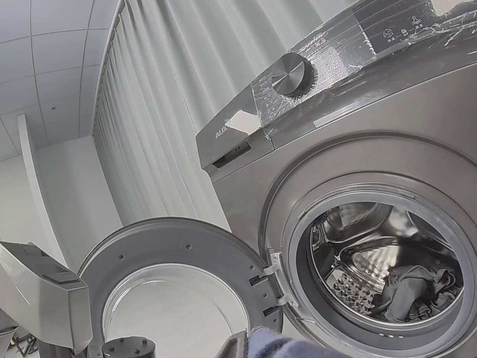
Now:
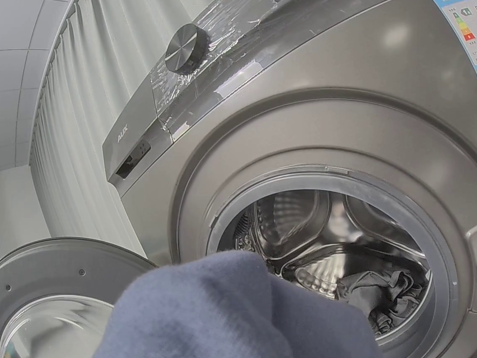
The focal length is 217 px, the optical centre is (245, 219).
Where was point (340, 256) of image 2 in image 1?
[395, 248]
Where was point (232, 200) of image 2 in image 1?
[320, 201]
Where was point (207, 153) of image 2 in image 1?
[303, 162]
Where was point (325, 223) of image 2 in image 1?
[386, 218]
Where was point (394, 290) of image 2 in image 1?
[438, 285]
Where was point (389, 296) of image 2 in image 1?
[432, 290]
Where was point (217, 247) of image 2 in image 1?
[301, 235]
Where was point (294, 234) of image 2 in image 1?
[356, 223]
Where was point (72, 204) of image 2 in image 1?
[137, 174]
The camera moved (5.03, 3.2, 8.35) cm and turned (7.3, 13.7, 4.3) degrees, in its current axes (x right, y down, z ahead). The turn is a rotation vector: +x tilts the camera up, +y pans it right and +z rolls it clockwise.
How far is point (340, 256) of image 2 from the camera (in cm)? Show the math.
In image 1: (395, 248)
Lens distortion: too large to triangulate
Depth ~ 50.8 cm
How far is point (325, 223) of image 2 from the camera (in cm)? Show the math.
In image 1: (386, 218)
Lens distortion: too large to triangulate
Depth ~ 50.0 cm
